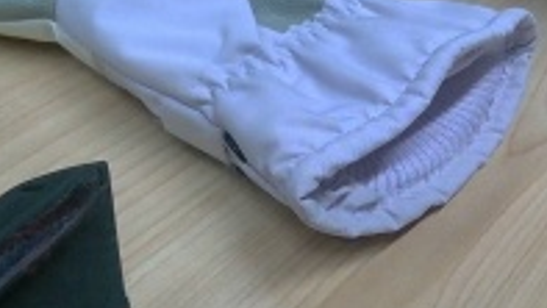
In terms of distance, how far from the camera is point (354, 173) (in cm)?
15.8

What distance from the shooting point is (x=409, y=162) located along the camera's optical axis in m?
0.167

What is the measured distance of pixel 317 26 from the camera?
0.194 metres

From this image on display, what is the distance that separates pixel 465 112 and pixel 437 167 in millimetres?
21

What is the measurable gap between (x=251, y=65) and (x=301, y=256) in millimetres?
59

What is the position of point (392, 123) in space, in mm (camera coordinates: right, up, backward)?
(31, 8, -154)

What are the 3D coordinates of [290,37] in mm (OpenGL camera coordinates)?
(6, 36, -189)

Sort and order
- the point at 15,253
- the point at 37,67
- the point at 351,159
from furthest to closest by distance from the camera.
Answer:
the point at 37,67 → the point at 351,159 → the point at 15,253

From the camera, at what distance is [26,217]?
7.6cm

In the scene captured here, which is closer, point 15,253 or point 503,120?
point 15,253

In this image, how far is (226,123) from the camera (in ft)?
0.549

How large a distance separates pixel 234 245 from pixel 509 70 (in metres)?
0.104

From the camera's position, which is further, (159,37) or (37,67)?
(37,67)

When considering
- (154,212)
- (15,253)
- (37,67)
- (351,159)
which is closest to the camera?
(15,253)

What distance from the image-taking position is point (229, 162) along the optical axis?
18.2cm

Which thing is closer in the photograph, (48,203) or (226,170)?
(48,203)

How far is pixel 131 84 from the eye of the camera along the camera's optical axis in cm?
19.6

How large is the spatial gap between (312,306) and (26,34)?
15.8cm

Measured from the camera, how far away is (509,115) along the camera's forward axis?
0.623 ft

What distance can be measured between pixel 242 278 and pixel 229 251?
0.011m

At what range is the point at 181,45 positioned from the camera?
0.630ft

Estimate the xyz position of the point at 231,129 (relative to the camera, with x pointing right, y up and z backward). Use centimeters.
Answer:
(-1.1, 0.7, -16.6)

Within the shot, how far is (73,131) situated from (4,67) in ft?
0.179
